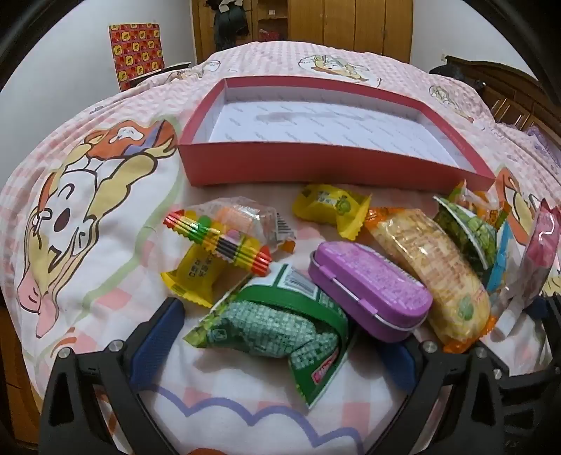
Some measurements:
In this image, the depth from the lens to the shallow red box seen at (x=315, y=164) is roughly 0.122 m.
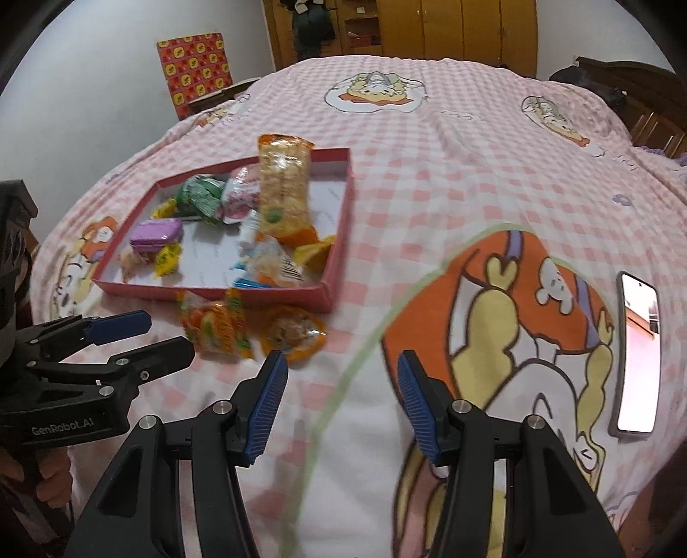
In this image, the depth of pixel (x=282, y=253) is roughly 0.171 m.
